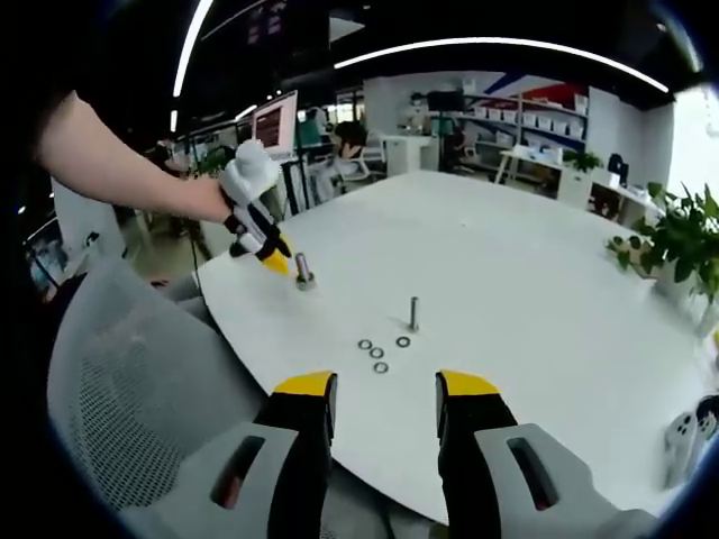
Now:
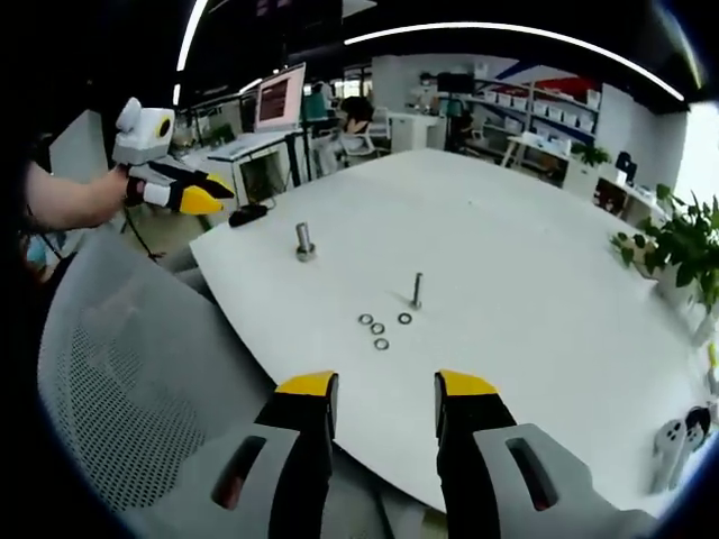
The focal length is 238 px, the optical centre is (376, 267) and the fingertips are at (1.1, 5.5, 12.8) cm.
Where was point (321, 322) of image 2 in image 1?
[322, 349]
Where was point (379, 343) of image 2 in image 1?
[379, 367]
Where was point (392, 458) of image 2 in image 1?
[395, 475]
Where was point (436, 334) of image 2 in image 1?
[434, 353]
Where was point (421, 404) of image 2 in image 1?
[422, 420]
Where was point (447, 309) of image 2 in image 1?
[444, 330]
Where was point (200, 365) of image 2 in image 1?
[205, 391]
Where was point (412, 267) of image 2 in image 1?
[408, 291]
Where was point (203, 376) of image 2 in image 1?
[209, 402]
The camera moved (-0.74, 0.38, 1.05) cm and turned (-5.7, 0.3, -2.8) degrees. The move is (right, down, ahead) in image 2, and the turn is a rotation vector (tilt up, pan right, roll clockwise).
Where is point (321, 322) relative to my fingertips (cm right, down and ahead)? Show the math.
Same point in image 1: (322, 349)
Lens distortion: small
Without the rotation = (322, 349) rotated by (5.7, -0.3, 2.8) degrees = (319, 321)
Disparity in x = 319 − 321 = -2 px, too small to triangulate
Estimated depth ≈ 30.3 cm
Right of the camera ≈ -7.2 cm
Down from the camera ≈ 7.3 cm
Offset = (right, down, depth) − fingertips = (-7.2, 7.3, 30.3) − (1.1, 5.5, 12.8) = (-8.3, 1.8, 17.5) cm
If I closed now, would that point be between the fingertips? no
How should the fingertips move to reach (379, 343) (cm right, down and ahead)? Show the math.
Same point in image 1: (379, 367)
Lens distortion: small
Without the rotation = (379, 367) rotated by (5.7, -0.3, 2.8) degrees = (374, 340)
Disparity in x = 374 − 379 = -5 px, too small to triangulate
Estimated depth ≈ 27.9 cm
Right of the camera ≈ 0.3 cm
Down from the camera ≈ 9.2 cm
Offset = (right, down, depth) − fingertips = (0.3, 9.2, 27.9) − (1.1, 5.5, 12.8) = (-0.8, 3.7, 15.1) cm
If I closed now, would that point be between the fingertips? no
